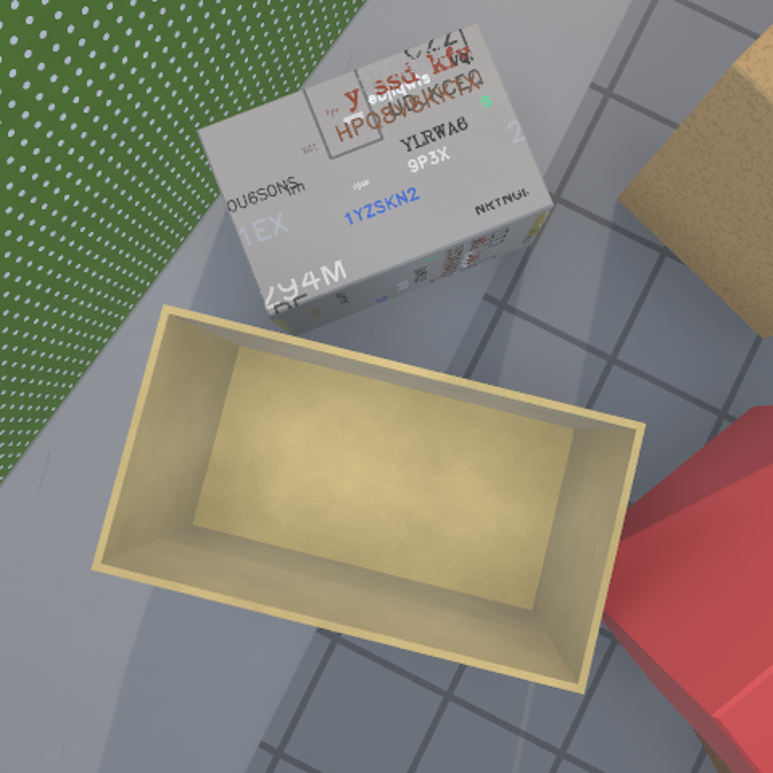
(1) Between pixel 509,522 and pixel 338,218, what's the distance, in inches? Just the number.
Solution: 5.5
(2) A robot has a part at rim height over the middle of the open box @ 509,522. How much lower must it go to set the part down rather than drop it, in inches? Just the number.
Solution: 3.3
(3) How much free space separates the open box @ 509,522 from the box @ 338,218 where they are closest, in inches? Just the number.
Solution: 0.3
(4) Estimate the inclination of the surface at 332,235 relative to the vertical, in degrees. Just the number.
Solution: 90
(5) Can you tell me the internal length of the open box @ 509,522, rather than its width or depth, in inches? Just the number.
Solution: 5.7
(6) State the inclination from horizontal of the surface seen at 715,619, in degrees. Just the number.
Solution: 90
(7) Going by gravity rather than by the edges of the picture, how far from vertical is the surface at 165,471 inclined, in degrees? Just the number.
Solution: 0
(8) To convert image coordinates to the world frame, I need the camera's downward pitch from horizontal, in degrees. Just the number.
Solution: 86
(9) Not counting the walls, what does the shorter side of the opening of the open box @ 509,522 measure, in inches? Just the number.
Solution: 3.0
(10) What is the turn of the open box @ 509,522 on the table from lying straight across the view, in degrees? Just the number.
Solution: 14
